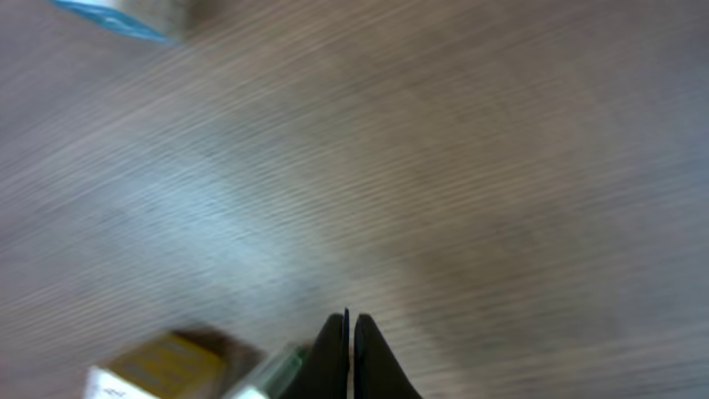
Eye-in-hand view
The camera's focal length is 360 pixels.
Work out how far point (406, 44) is from the camera's viewpoint.
A. 5.7cm B. 11.6cm
B
What's the depth of point (162, 126) in this frame?
A. 4.8cm B. 13.9cm C. 9.7cm D. 6.8cm
B
Tell me which of point (119, 360) and point (104, 344) sits nearer to the lens.
A. point (119, 360) B. point (104, 344)
A
Quick one: depth of point (481, 30)?
A. 15.9cm B. 11.0cm
B
How far back from the lens is point (44, 226)?
A. 6.9cm B. 23.2cm C. 10.4cm D. 15.5cm
D
